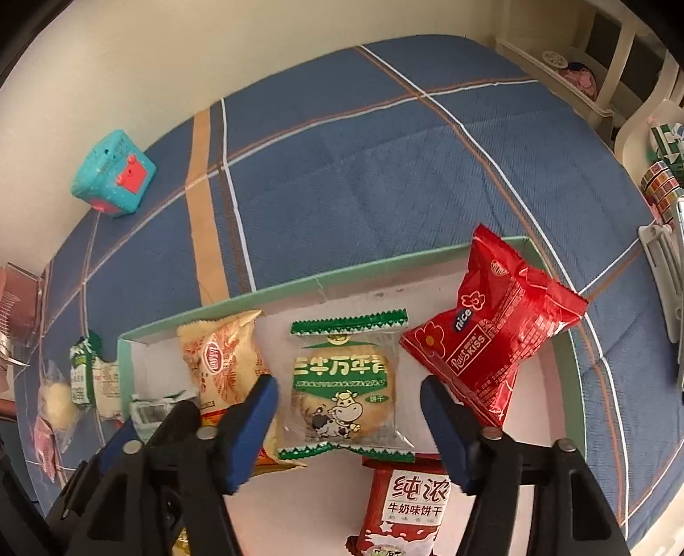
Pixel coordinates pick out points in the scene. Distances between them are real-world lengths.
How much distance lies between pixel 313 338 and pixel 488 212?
13.4 centimetres

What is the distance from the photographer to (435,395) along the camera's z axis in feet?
0.283

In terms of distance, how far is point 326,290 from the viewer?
0.145 meters

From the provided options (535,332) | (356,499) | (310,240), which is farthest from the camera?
(310,240)

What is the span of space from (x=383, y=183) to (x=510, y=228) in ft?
0.295

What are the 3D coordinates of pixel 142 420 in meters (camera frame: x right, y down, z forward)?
(-0.127, 0.085, 0.121)

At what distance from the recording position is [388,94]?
21.8 cm

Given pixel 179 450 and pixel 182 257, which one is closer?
pixel 179 450

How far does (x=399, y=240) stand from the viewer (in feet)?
0.532

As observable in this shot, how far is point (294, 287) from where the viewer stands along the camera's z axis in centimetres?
13.9

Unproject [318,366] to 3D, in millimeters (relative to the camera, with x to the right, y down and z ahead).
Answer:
(-11, 40, 119)

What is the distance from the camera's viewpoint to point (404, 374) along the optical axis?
129 mm

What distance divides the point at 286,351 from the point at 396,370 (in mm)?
62

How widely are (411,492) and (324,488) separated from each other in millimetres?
49

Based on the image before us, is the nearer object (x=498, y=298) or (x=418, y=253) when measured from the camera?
(x=498, y=298)

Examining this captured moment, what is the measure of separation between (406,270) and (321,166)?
11.0 centimetres

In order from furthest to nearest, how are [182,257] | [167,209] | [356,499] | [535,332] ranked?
[167,209]
[182,257]
[356,499]
[535,332]

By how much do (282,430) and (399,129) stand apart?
0.223 meters

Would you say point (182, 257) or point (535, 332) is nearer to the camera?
point (535, 332)

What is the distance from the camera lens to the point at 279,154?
21.0cm

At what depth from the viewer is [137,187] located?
0.238 meters

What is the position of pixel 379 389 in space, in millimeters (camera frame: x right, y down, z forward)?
(16, 47, 108)

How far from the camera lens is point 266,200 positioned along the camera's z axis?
0.194m
